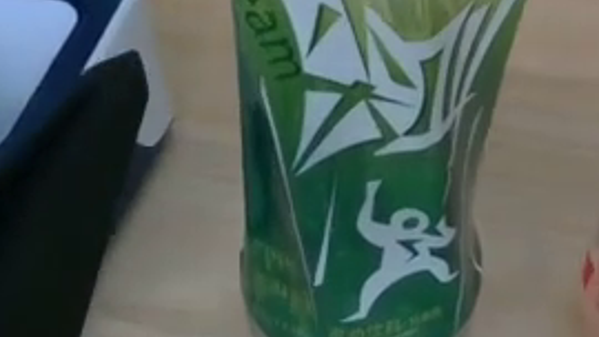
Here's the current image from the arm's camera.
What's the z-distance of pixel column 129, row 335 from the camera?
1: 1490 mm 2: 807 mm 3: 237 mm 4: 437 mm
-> 3
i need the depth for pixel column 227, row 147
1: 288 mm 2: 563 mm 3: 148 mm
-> 1
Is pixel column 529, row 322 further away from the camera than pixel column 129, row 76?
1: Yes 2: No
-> 1
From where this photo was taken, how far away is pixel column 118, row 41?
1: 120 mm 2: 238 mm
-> 2
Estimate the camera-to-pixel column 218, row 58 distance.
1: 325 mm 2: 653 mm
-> 1
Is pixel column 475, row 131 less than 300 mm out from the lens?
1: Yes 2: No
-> 1
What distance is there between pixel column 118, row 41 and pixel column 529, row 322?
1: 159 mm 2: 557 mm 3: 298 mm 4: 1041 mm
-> 1
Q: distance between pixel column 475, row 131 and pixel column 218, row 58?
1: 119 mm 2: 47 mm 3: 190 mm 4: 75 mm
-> 3
